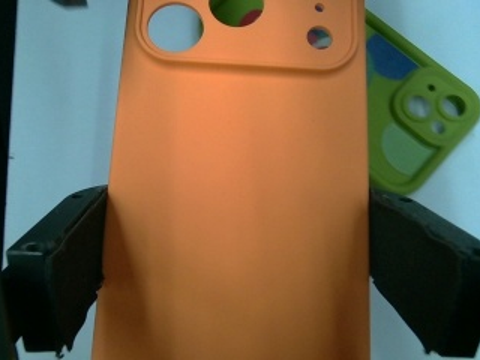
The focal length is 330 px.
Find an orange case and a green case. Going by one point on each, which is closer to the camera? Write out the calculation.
Orange case: at (236, 245), depth ≈ 8.0 cm
Green case: at (423, 107), depth ≈ 17.1 cm
Compare the depths: 8.0 < 17.1
Answer: orange case
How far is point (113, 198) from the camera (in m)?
0.083
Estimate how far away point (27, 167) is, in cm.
17.6
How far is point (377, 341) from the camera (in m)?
0.158
